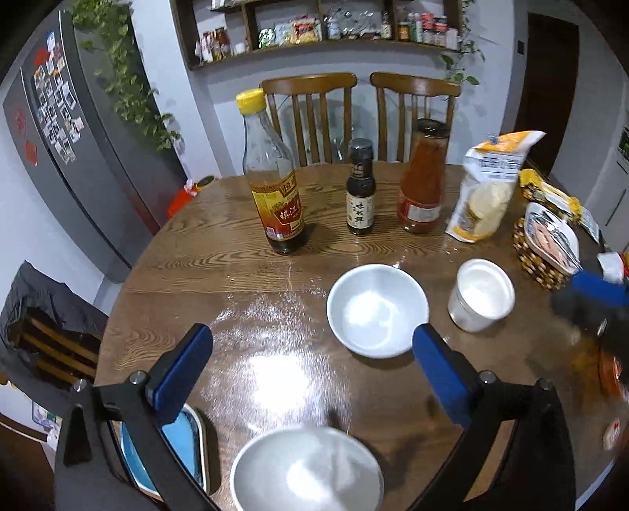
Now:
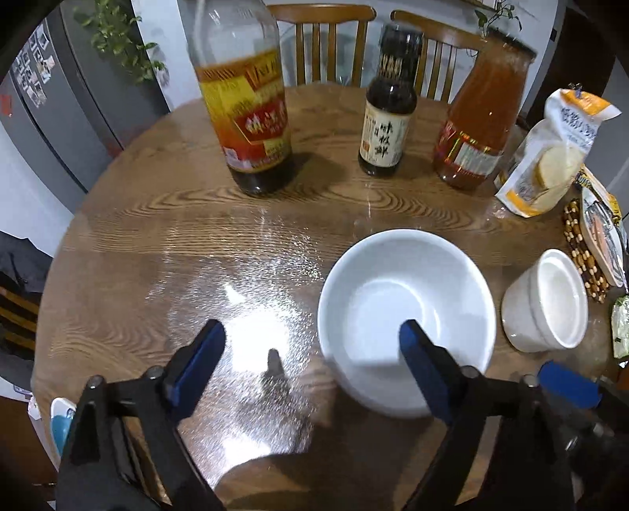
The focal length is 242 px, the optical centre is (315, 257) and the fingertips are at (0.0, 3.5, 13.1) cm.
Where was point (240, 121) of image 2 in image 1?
[276, 213]
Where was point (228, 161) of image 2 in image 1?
[267, 234]
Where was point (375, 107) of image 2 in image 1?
[351, 194]
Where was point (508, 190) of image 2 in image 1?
[453, 226]
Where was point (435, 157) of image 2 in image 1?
[398, 215]
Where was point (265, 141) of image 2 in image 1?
[290, 222]
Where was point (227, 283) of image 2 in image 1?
[274, 307]
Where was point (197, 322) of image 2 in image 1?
[256, 332]
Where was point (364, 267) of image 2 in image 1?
[351, 288]
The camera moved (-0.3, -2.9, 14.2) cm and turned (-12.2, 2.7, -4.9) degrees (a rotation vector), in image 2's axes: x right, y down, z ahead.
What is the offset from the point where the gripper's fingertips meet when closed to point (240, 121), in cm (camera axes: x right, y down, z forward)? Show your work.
Same point in image 1: (276, 213)
Lens distortion: too large to triangulate
Depth ~ 14.7 cm
Right of the camera ~ -5.4 cm
Down from the camera ~ -9.7 cm
From the fingertips = (right, down, depth) - fingertips = (-5.4, -9.7, 14.7) - (0.0, 3.5, 13.1) = (-5.4, -13.2, 1.6) cm
Would closing now pinch that exact spot? no
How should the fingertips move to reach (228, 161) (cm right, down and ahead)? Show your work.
Same point in image 1: (267, 234)
Lens distortion: too large to triangulate
Depth ~ 19.2 cm
Right of the camera ~ -7.7 cm
Down from the camera ~ -8.5 cm
From the fingertips = (right, down, depth) - fingertips = (-7.7, -8.5, 19.2) - (0.0, 3.5, 13.1) = (-7.7, -12.0, 6.1) cm
Would closing now pinch that exact spot? no
